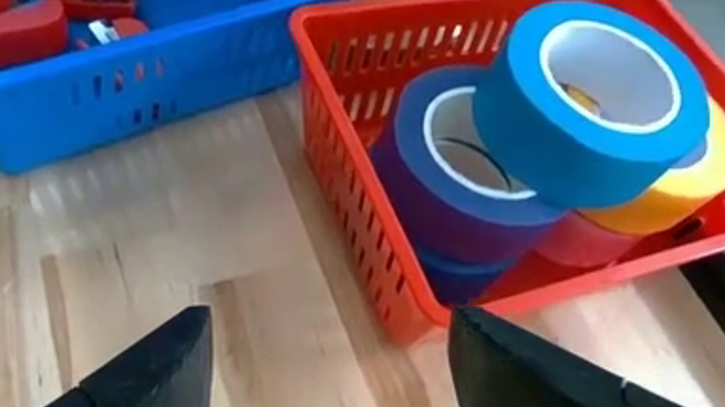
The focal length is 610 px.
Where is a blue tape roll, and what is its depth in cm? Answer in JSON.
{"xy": [583, 52], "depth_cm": 18.9}
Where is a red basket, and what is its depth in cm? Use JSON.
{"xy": [373, 42], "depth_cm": 21.5}
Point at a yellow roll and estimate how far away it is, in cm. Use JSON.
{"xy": [697, 182], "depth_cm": 19.2}
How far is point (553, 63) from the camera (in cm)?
18.5
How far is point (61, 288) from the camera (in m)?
0.196
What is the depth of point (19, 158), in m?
0.204
